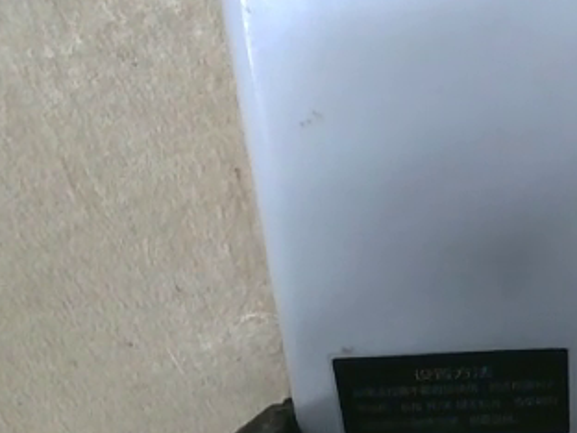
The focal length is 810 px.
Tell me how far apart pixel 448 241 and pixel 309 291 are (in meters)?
0.02

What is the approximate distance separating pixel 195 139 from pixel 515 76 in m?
0.06

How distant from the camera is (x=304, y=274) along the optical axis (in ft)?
0.39

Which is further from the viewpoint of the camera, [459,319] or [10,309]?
[10,309]

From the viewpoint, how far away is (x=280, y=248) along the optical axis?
0.392 feet

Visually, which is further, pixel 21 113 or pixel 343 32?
pixel 21 113

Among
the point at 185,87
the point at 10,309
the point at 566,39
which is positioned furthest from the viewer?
the point at 10,309

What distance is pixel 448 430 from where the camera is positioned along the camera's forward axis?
12.3 cm

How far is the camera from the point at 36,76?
0.14 meters

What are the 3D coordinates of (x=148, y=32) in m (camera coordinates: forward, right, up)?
(0.134, -0.020, 0.028)

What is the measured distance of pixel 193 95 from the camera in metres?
0.14

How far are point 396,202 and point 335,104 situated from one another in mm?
16

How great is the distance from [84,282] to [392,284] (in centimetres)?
6.3

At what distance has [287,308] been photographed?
123 millimetres

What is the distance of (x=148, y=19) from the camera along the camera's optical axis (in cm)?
13.3

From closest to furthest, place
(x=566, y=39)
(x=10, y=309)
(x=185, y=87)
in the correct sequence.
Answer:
1. (x=566, y=39)
2. (x=185, y=87)
3. (x=10, y=309)

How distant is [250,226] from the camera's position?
0.14m

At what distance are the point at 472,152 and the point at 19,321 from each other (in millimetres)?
94

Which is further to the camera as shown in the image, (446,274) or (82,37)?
(82,37)

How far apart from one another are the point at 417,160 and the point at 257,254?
45 millimetres

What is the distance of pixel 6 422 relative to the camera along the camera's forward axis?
17.0 cm

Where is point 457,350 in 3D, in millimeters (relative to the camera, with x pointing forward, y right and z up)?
(118, 25, -20)

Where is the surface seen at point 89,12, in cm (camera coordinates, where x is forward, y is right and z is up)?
(13.5, -2.9, 3.1)
